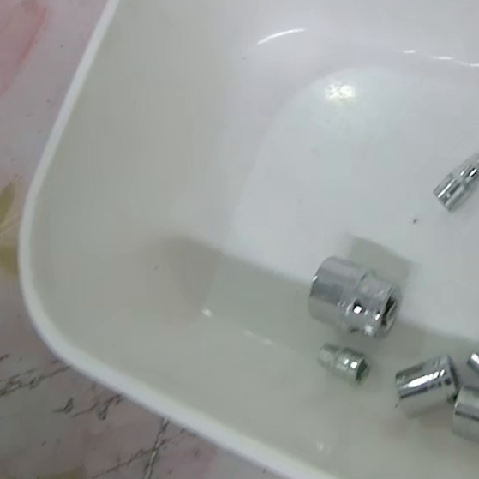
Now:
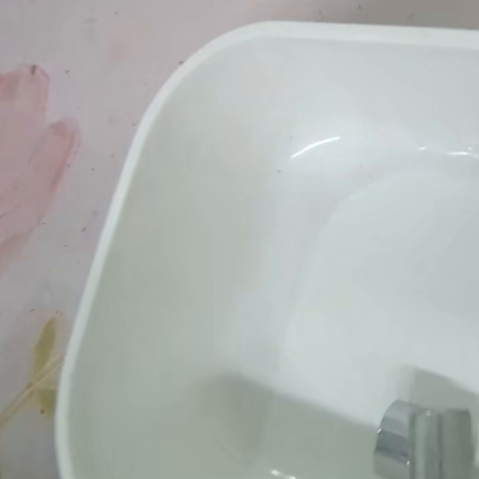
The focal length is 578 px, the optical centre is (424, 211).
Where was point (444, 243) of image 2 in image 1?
[389, 131]
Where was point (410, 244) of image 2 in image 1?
[359, 130]
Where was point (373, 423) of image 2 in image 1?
[309, 278]
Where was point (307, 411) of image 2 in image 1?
[251, 271]
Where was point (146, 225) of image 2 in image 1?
[117, 77]
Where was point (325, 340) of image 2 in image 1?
[273, 210]
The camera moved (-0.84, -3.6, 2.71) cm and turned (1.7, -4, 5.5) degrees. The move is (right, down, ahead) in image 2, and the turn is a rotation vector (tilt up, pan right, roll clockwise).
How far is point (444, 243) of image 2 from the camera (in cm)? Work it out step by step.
Same point in image 1: (389, 131)
Lens distortion: small, but non-square pixels can throw off triangulation
Estimated depth: about 22.6 cm
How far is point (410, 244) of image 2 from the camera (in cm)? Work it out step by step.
Same point in image 1: (359, 130)
Lens distortion: small, but non-square pixels can throw off triangulation
Estimated depth: about 23.1 cm
